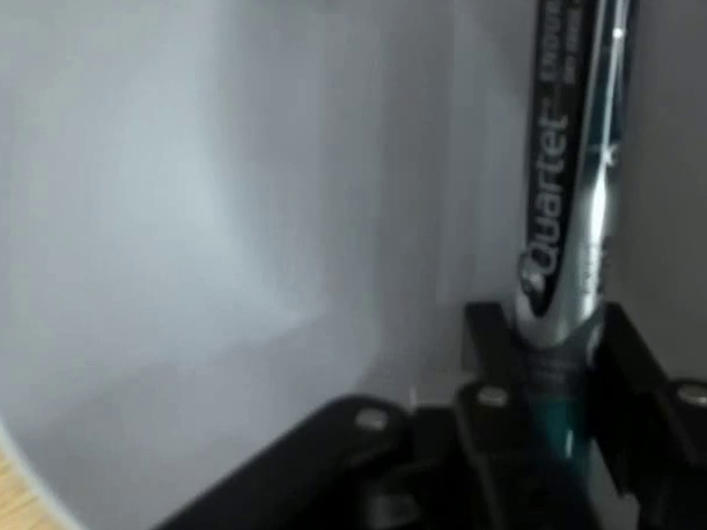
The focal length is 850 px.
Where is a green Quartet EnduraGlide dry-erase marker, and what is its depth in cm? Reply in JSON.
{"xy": [583, 149], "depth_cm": 13.6}
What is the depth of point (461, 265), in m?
0.173
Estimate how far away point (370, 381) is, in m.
0.176
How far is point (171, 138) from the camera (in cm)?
14.7
